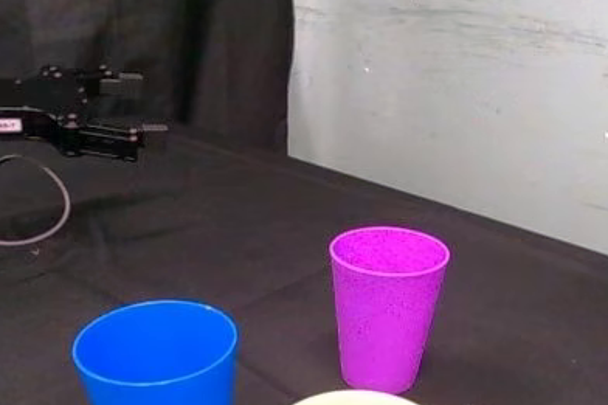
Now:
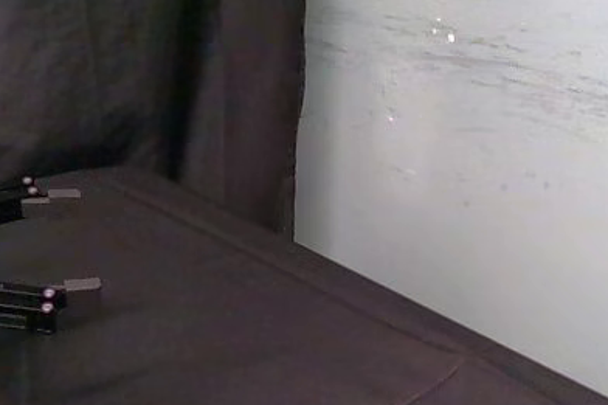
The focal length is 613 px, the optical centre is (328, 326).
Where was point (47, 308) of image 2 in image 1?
[133, 138]
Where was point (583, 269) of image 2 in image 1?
[532, 179]
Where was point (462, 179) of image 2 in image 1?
[430, 114]
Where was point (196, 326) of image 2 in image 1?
[222, 202]
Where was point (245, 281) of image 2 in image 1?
[256, 178]
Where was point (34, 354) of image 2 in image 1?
[100, 218]
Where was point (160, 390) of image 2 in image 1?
[201, 234]
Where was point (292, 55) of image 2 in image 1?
[282, 14]
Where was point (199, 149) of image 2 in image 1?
[203, 100]
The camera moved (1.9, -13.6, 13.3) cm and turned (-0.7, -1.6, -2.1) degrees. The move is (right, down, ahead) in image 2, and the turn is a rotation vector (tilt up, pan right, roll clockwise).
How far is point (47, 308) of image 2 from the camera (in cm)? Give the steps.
Match in image 1: (133, 138)
Lens distortion: small
Corrected for the turn = (133, 138) rotated by (0.7, 1.6, 2.1) degrees = (158, 125)
Shift in y = 125 - 308 = -183 px
Pixels from centre = 125 - 326 = -201 px
Depth = (focal length · move down - pixels from centre · move ahead) / shift = (613 · (-13.6) - (-201) · 13.3) / (-183) = (-8336.8 - (-2673.3)) / (-183) = -5663.5 / (-183) = 30.9 cm
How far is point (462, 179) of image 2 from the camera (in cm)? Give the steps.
Match in image 1: (430, 114)
Lens distortion: small
Corrected for the turn = (430, 114) rotated by (0.7, 1.6, 2.1) degrees = (456, 109)
Shift in y = 109 - 179 = -70 px
Pixels from centre = 109 - 326 = -217 px
Depth = (focal length · move down - pixels from centre · move ahead) / shift = (613 · (-13.6) - (-217) · 13.3) / (-70) = (-8336.8 - (-2886.1)) / (-70) = -5450.7 / (-70) = 77.9 cm
